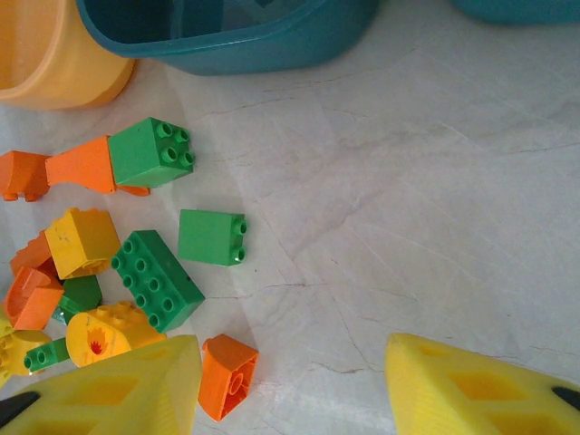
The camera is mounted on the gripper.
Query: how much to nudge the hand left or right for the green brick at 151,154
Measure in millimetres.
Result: 82 mm left
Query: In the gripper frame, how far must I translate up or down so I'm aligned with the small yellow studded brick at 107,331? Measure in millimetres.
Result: 93 mm down
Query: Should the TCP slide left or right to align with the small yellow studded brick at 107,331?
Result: Left
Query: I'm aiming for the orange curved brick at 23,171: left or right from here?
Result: Left
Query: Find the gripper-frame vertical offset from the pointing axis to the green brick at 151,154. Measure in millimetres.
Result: 13 mm up
